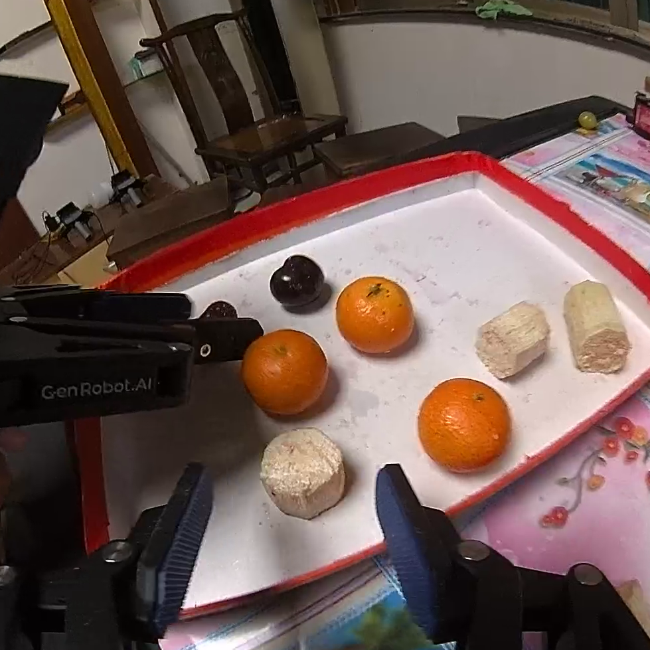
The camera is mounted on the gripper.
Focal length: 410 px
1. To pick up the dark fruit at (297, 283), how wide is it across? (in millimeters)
It's about 28 millimetres across.
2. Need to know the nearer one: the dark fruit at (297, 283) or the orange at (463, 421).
Pretty sure it's the orange.
